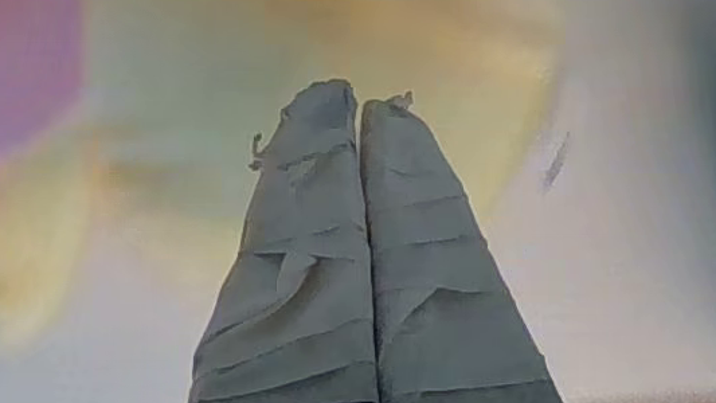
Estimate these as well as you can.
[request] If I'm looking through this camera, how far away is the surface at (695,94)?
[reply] Around 27.3 cm.
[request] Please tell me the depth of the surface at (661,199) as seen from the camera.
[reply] Around 26.7 cm.
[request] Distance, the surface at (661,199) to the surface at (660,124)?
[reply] Around 2.2 cm.
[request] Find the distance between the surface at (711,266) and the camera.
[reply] Around 27.5 cm.
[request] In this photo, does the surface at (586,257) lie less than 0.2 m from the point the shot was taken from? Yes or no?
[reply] No.
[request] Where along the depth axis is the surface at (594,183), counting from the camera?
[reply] Around 25.9 cm.
